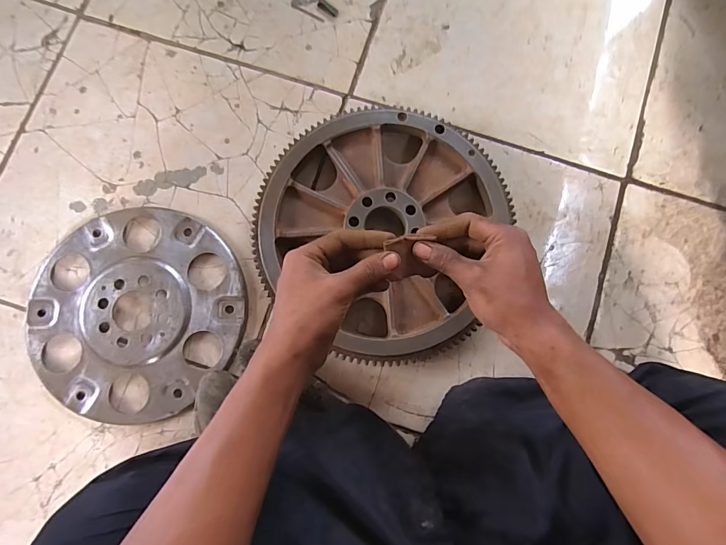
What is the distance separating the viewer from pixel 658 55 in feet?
1.752

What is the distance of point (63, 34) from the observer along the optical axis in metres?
0.575

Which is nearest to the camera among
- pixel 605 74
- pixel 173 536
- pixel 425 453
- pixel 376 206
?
pixel 173 536

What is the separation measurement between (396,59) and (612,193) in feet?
1.164

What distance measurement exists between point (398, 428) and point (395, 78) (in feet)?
1.549

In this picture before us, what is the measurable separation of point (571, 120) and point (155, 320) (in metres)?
0.615

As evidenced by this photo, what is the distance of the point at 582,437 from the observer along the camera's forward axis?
0.294 meters

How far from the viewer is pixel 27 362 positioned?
0.520 m

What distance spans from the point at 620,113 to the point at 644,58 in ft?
0.302

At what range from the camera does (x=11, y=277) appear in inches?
21.28

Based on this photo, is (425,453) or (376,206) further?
(376,206)

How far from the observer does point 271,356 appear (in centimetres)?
30.5

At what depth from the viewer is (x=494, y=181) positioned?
0.472 m

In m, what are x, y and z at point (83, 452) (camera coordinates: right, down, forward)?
(-0.338, 0.218, 0.507)

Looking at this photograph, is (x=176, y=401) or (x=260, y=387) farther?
(x=176, y=401)

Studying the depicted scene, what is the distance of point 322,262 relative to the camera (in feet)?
1.149

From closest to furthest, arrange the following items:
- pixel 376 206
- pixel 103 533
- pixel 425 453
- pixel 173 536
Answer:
pixel 173 536 < pixel 103 533 < pixel 425 453 < pixel 376 206

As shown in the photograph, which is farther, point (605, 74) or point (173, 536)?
point (605, 74)

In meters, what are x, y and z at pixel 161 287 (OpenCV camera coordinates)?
(-0.253, 0.018, 0.515)

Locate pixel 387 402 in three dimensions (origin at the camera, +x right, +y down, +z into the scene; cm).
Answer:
(3.3, 16.2, 49.8)

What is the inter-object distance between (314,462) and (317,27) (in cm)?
55.9

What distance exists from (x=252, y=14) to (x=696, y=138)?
65.2 centimetres

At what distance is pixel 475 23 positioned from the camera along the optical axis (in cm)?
54.5
